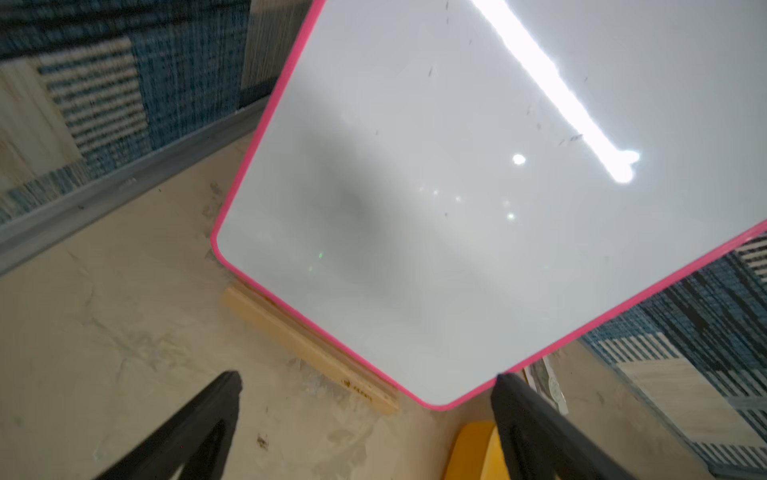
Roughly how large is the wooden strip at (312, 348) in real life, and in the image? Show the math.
Real size ≈ 18.7 cm
Edge pixels: (227, 288), (397, 408)
Size in the image = sqrt((397 - 227)^2 + (408 - 288)^2) = 208 px
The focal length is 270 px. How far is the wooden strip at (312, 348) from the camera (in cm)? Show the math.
Depth = focal length * real size / size in the image = 270 * 18.7 / 208 = 24.3 cm
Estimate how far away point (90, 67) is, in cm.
22.4
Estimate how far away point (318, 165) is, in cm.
18.9
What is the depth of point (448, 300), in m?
0.22
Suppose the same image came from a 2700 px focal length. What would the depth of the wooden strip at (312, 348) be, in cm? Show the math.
Depth = focal length * real size / size in the image = 2700 * 18.7 / 208 = 242.7 cm
